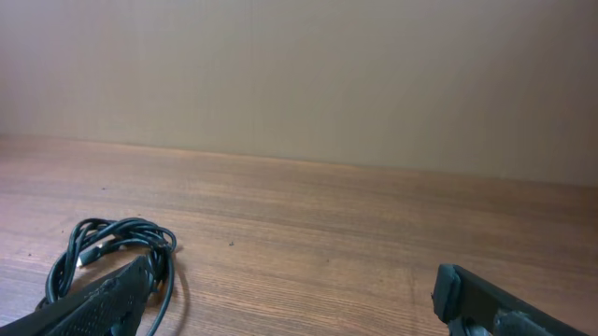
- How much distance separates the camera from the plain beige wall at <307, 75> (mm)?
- Approx. 581 millimetres.
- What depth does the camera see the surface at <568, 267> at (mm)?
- Approx. 365 millimetres.
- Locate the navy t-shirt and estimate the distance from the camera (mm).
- Not in the image.
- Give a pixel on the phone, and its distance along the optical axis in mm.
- Not visible.
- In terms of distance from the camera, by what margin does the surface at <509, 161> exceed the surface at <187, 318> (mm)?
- Approx. 278 millimetres.
